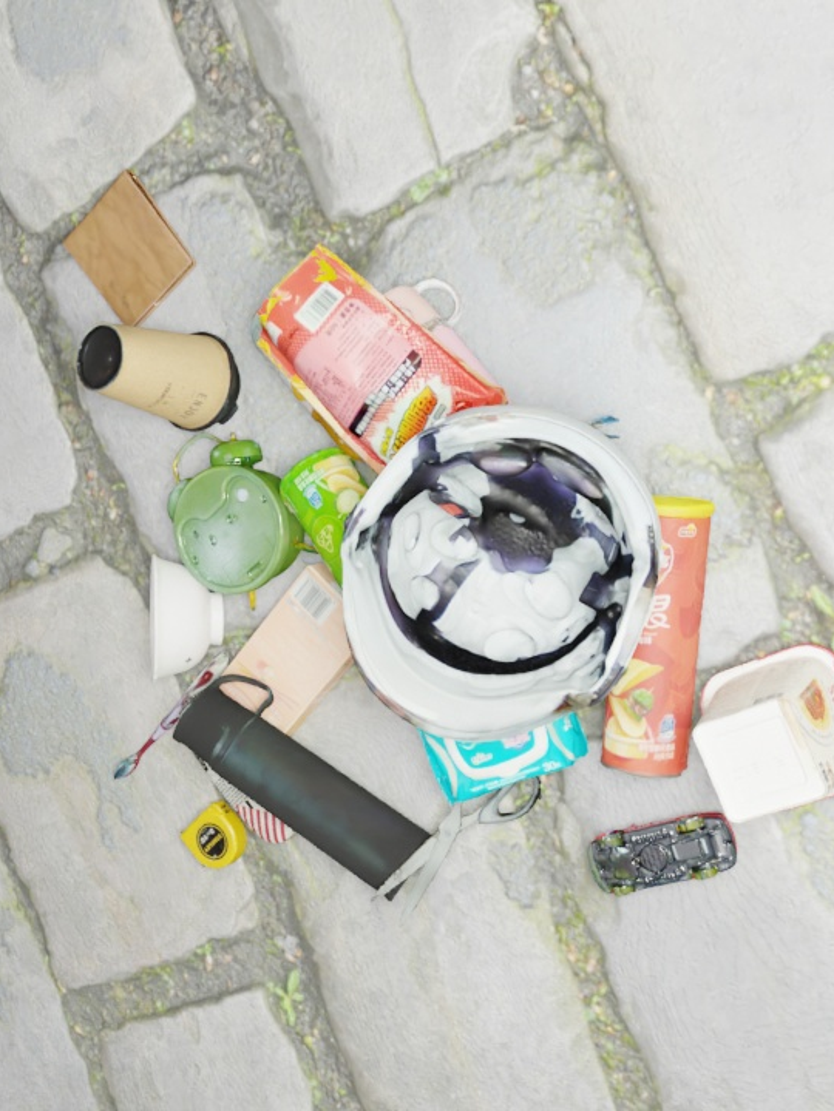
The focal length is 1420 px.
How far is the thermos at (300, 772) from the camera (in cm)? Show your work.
Edges: (197, 695), (399, 868)
Real span across the line of sight ≈ 23.5 cm
Span in the image = sqrt((399 - 197)^2 + (868 - 695)^2) = 266 px
Depth = focal length * real span / span in the image = 1420 * 23.5 / 266 = 125.5 cm
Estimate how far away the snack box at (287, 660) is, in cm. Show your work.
Edges: (338, 586), (244, 706)
Real span across the line of sight ≈ 13.8 cm
Span in the image = sqrt((338 - 244)^2 + (706 - 586)^2) = 152 px
Depth = focal length * real span / span in the image = 1420 * 13.8 / 152 = 128.9 cm
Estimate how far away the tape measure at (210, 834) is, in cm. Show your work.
Edges: (193, 857), (240, 816)
Real span across the line of sight ≈ 5.9 cm
Span in the image = sqrt((240 - 193)^2 + (857 - 816)^2) = 62 px
Depth = focal length * real span / span in the image = 1420 * 5.9 / 62 = 135.1 cm
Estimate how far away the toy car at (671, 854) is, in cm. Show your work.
Edges: (590, 867), (734, 838)
Real span across the line of sight ≈ 11.8 cm
Span in the image = sqrt((734 - 590)^2 + (867 - 838)^2) = 147 px
Depth = focal length * real span / span in the image = 1420 * 11.8 / 147 = 114.0 cm
